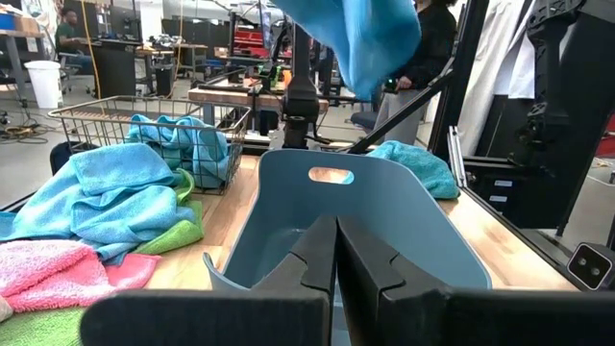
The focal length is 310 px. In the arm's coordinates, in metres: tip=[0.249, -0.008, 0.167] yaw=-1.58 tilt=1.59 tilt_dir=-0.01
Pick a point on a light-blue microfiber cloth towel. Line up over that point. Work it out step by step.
Light-blue microfiber cloth towel: at (103, 206)
Going straight down, the gripper lands: below the picture
Offset right in the picture: about -0.271 m
Offset up in the picture: about 0.270 m
Picture right, in the arm's axes = (cos(yaw), sin(yaw)) = (cos(-1.58), sin(-1.58)) = (-0.009, -1.000)
Picture up, in the arm's axes = (-sin(yaw), cos(yaw)) = (1.000, -0.009)
Move = offset right * picture right + offset up * picture up = -0.271 * (-0.009, -1.000) + 0.270 * (1.000, -0.009) = (0.272, 0.269) m
Target = tip + move = (0.249, -0.008) + (0.272, 0.269) = (0.521, 0.261) m
Distance to move = sqrt(0.272^2 + 0.269^2) = 0.383 m
Lined up before moving (within 0.02 m)? 0.383 >= 0.02, so no
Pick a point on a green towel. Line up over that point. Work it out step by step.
Green towel: at (45, 328)
Going straight down, the gripper lands: below the picture
Offset right in the picture: about -0.198 m
Offset up in the picture: about 0.082 m
Picture right, in the arm's axes = (cos(yaw), sin(yaw)) = (cos(-1.58), sin(-1.58)) = (-0.009, -1.000)
Picture up, in the arm's axes = (-sin(yaw), cos(yaw)) = (1.000, -0.009)
Move = offset right * picture right + offset up * picture up = -0.198 * (-0.009, -1.000) + 0.082 * (1.000, -0.009) = (0.084, 0.197) m
Target = tip + move = (0.249, -0.008) + (0.084, 0.197) = (0.333, 0.189) m
Distance to move = sqrt(0.084^2 + 0.197^2) = 0.214 m
Lined up before moving (within 0.02 m)? 0.214 >= 0.02, so no
